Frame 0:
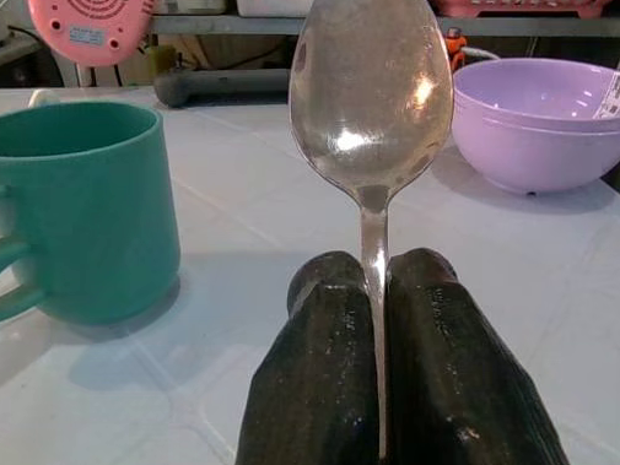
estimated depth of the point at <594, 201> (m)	0.366
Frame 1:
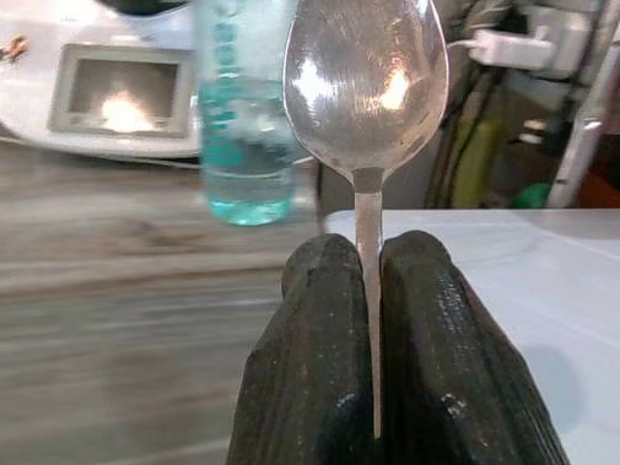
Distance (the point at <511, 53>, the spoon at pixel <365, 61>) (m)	0.389
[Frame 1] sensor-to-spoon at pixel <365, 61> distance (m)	0.118
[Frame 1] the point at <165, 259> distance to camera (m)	0.316
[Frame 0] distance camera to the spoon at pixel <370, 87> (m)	0.120
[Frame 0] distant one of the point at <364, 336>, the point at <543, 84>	point at <543, 84>
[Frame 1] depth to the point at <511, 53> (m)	0.447
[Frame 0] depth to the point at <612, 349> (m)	0.235
